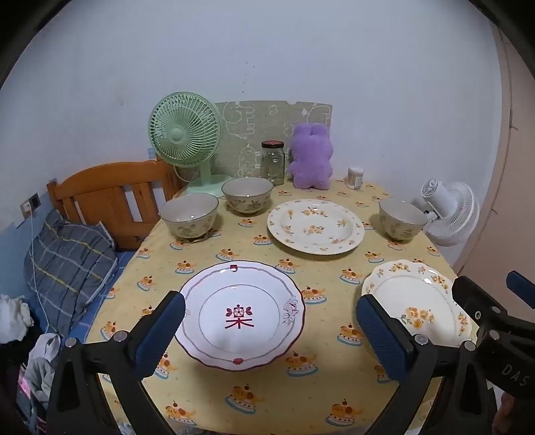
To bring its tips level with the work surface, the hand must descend 15.3 cm.
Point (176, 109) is 27.5 cm above the work surface.
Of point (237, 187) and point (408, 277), point (237, 187) is higher.
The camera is 25.7 cm above the work surface.
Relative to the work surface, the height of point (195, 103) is 28.3 cm.
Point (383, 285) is 1.6 cm above the work surface.
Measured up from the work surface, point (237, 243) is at 0.0 cm.
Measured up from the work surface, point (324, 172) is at 6.2 cm.
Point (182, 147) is 17.2 cm above the work surface.
